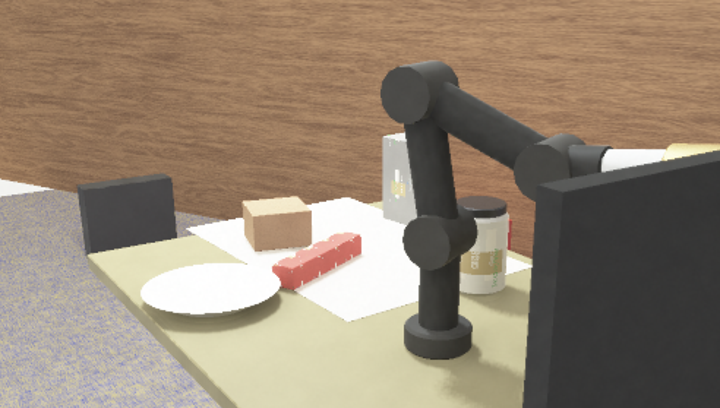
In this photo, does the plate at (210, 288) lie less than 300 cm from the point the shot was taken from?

Yep.

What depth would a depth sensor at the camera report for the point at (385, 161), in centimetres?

Approximately 165 cm.

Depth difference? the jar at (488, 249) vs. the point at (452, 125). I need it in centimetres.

Approximately 25 cm.

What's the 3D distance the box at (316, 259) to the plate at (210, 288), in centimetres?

Approximately 18 cm.

